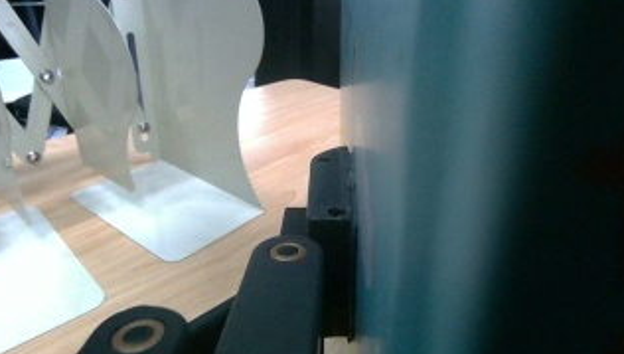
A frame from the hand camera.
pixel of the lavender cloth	No lavender cloth in this image.
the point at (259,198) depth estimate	35 centimeters.
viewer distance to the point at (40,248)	29 centimeters.
